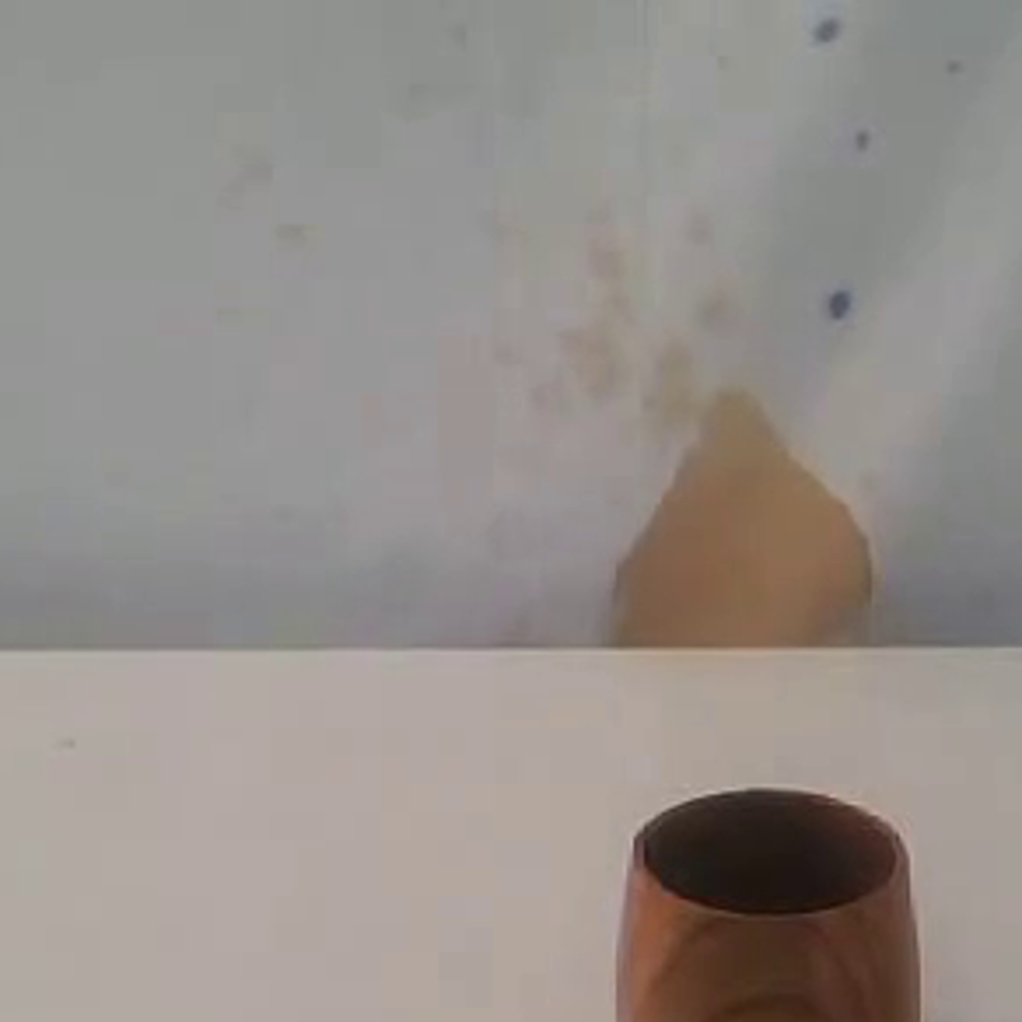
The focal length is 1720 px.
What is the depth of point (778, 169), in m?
0.696
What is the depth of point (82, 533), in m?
0.797
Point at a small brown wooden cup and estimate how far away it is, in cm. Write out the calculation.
Pixel: (768, 960)
Opposite edges: (621, 981), (918, 981)
Size in pixels = 918 - 621 = 297 px
Real size ~ 7.2 cm
Distance from the camera = focal length * real size / size in pixels = 1720 * 7.2 / 297 = 41.7 cm
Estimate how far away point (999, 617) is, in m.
0.766
